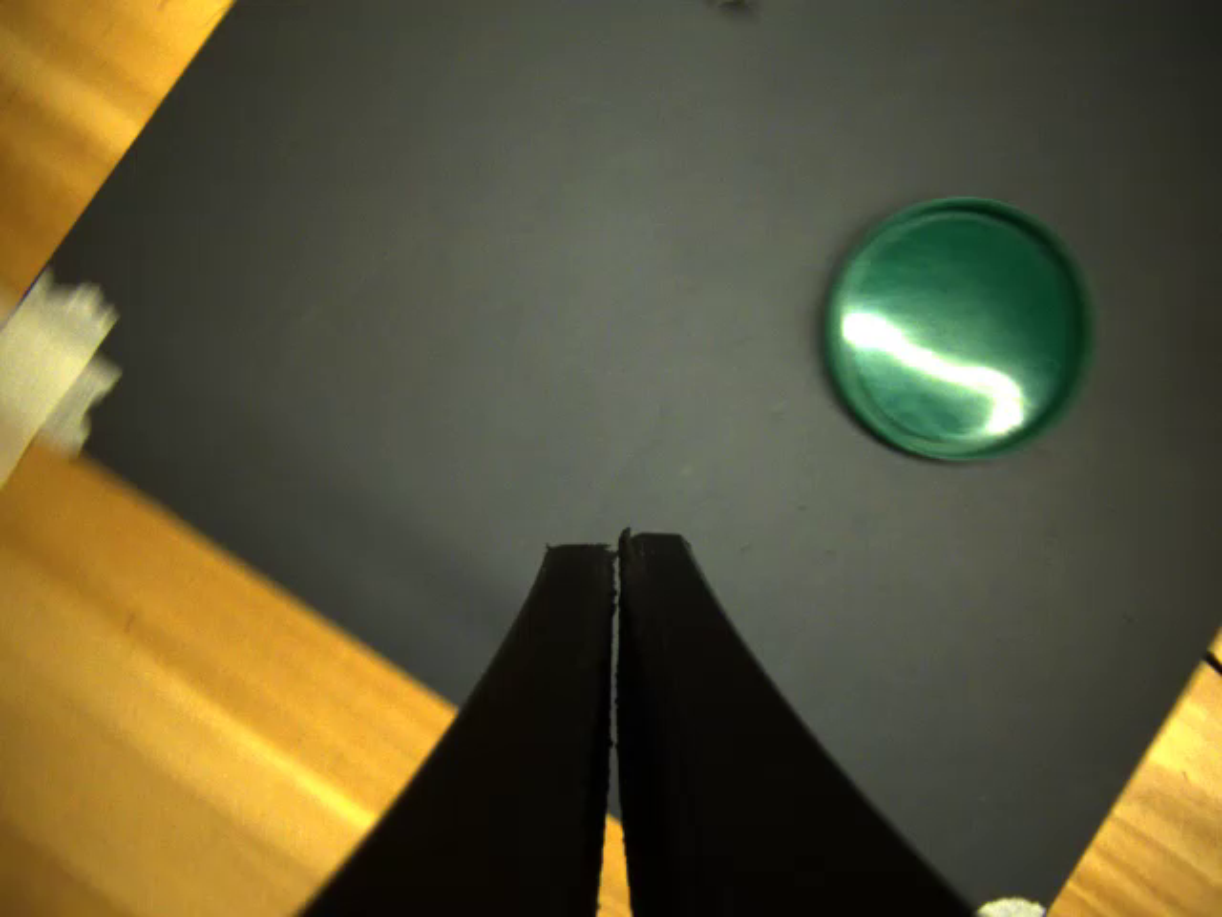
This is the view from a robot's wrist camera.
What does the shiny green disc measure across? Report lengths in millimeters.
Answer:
78
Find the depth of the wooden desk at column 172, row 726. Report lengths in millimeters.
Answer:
329
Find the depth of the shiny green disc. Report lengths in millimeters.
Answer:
338
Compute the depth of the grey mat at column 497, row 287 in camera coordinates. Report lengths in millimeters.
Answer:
339
